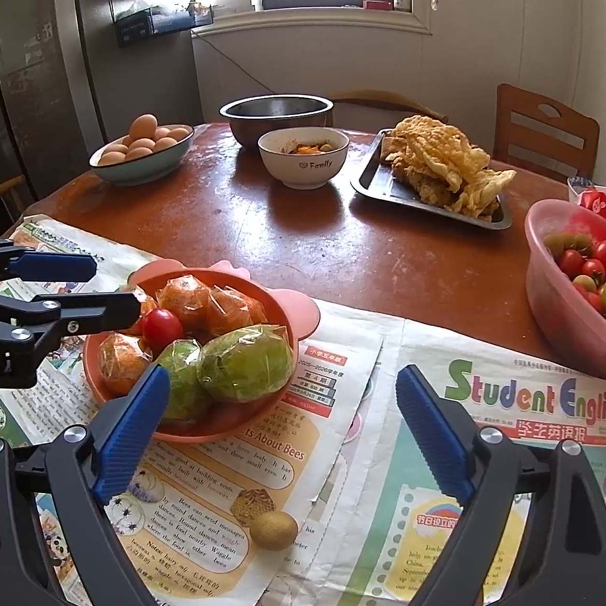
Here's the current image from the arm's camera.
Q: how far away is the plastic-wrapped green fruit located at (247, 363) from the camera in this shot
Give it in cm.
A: approx. 15.6 centimeters
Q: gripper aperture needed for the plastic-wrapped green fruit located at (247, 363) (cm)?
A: approx. 5.3 centimeters
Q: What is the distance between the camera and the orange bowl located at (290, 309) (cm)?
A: approx. 22.0 centimeters
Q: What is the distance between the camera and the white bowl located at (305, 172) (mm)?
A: approx. 355 millimeters
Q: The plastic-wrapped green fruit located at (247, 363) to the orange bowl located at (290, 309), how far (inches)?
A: approx. 2.8 inches
